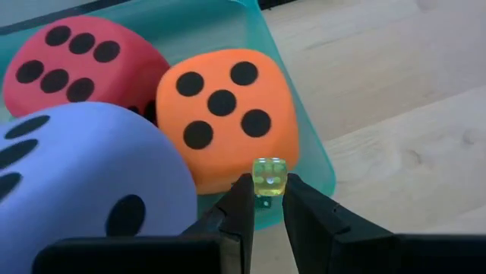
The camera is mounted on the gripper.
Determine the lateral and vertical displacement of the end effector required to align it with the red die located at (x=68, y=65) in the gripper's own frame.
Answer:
left: 11.6 cm / up: 4.7 cm
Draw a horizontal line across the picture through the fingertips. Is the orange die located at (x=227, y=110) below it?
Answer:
no
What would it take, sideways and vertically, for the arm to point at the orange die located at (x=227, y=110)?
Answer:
left: 2.0 cm / up: 2.3 cm
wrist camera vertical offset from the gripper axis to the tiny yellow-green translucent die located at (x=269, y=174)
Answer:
up: 0.6 cm
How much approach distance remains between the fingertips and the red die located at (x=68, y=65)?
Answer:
~5.5 cm
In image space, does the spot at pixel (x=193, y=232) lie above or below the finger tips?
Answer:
below
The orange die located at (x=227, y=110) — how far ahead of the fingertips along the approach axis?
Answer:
~3.9 cm
